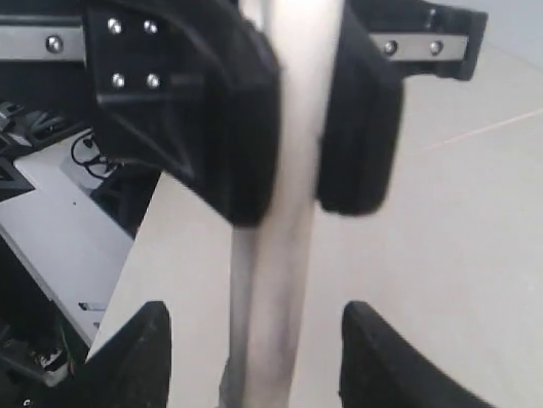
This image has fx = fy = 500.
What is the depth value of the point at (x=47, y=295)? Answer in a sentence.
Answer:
From the viewpoint of this photo, the point at (x=47, y=295) is 135.0 cm away.
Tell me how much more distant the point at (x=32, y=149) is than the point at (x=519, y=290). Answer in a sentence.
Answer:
Taking the point at (x=519, y=290) as the reference, the point at (x=32, y=149) is farther away by 63.6 cm.
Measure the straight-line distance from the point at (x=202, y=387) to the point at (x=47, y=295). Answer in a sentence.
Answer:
The estimated distance from the point at (x=47, y=295) to the point at (x=202, y=387) is 100.3 cm.
